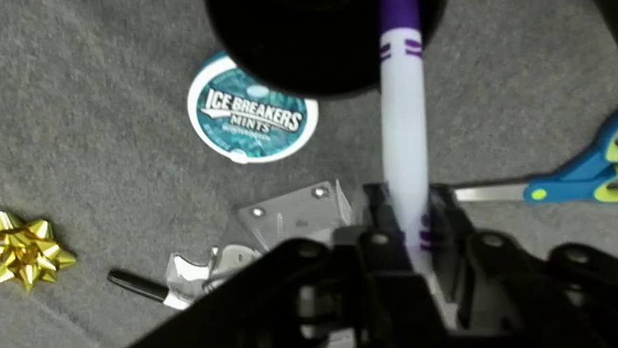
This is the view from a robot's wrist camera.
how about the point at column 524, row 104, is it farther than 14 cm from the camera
Yes.

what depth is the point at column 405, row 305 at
9.4 cm.

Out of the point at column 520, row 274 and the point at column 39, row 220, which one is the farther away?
The point at column 39, row 220.

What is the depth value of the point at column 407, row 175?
16.0 cm.

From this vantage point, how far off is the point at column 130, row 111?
32.5 cm.

